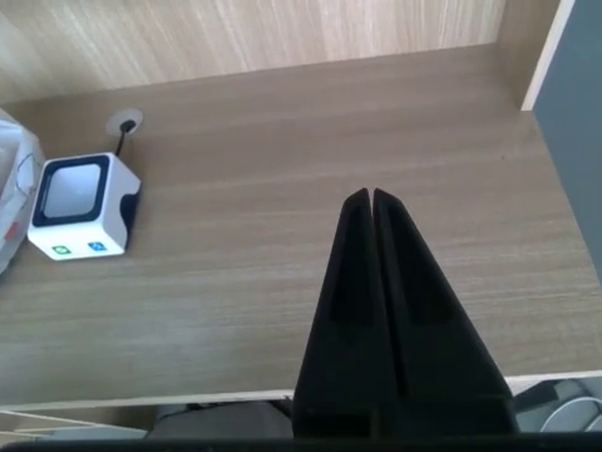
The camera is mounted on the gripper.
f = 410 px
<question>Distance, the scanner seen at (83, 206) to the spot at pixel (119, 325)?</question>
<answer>approximately 14.7 centimetres</answer>
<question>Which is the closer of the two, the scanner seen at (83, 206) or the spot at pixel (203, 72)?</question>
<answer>the scanner seen at (83, 206)</answer>
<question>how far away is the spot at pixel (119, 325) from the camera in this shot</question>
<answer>approximately 46.8 centimetres</answer>
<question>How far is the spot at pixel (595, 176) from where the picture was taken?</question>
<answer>approximately 115.8 centimetres</answer>
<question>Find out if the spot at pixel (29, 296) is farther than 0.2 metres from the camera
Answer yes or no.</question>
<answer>yes</answer>
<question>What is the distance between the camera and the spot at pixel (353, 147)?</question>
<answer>approximately 54.1 centimetres</answer>
